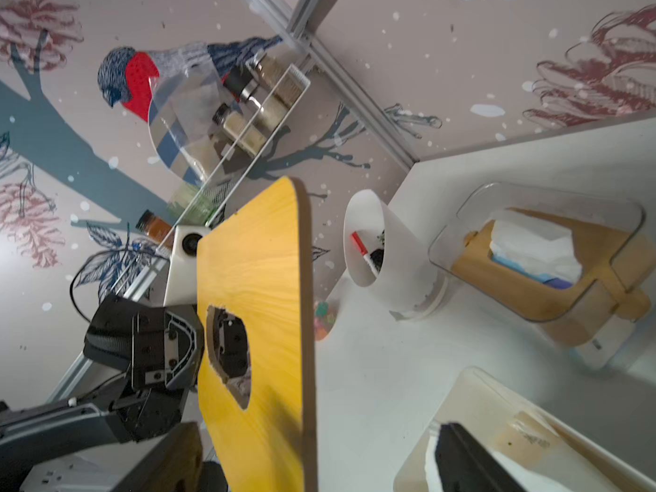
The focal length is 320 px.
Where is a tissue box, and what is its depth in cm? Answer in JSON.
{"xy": [588, 316], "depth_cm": 25.1}
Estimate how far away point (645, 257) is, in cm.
24.1
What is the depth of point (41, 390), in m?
0.680
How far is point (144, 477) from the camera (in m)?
0.072
